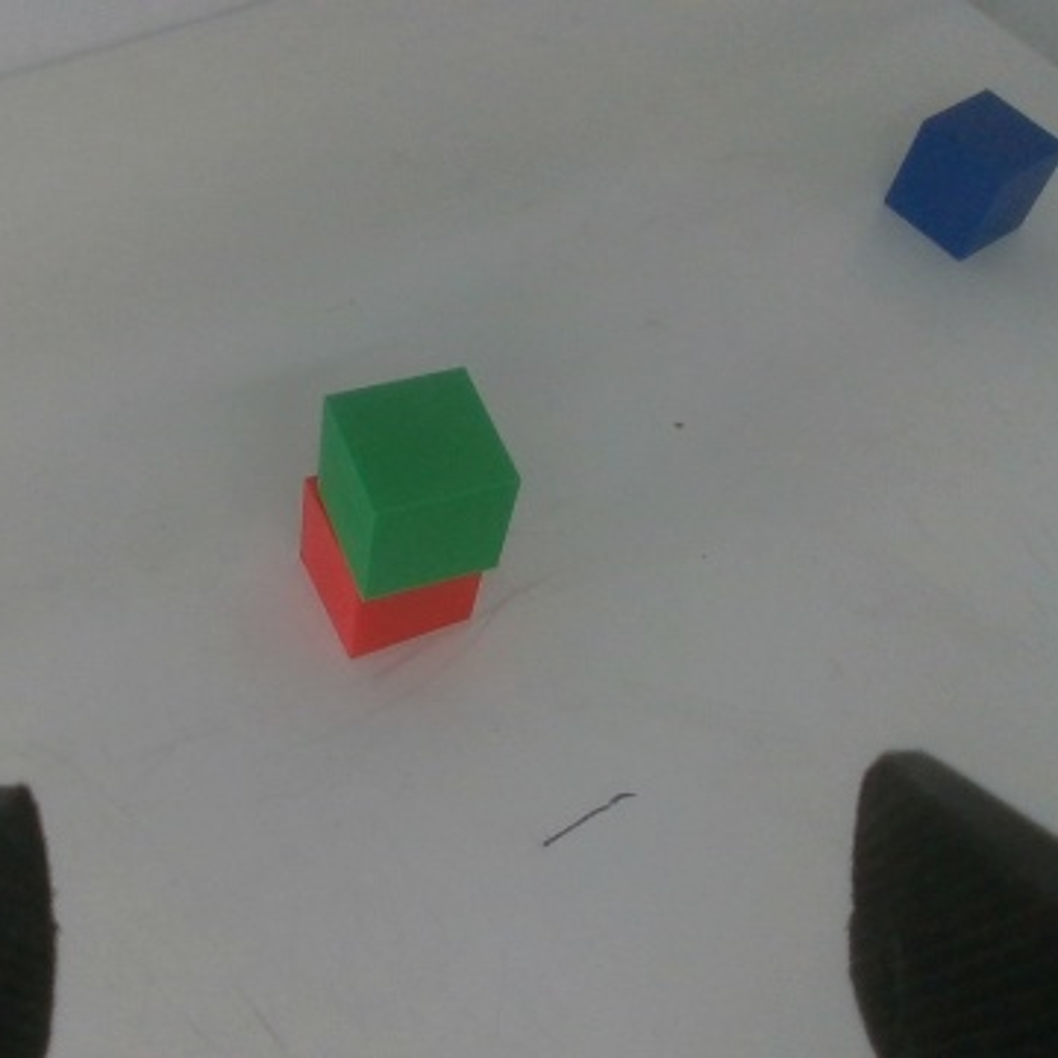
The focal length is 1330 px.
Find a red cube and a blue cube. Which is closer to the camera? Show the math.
Red cube: at (404, 615), depth ≈ 48.7 cm
Blue cube: at (974, 168), depth ≈ 63.1 cm
Depths: 48.7 < 63.1
Closer: red cube
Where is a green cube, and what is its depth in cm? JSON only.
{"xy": [421, 468], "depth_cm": 42.5}
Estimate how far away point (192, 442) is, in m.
0.56
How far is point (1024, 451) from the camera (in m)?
0.59
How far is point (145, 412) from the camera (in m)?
0.57
